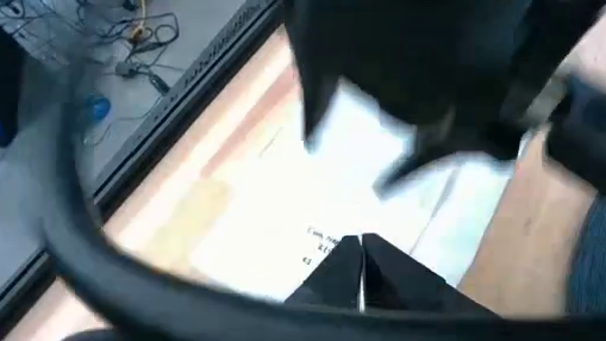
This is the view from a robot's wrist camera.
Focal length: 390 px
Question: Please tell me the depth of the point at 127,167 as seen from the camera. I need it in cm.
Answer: about 36.3 cm

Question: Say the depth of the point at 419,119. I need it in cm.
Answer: about 9.6 cm

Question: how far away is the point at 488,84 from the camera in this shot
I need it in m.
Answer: about 0.085 m

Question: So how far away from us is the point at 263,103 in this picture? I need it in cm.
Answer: about 38.1 cm

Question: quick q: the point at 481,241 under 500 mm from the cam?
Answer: yes

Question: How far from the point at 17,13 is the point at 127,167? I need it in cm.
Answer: about 232.2 cm

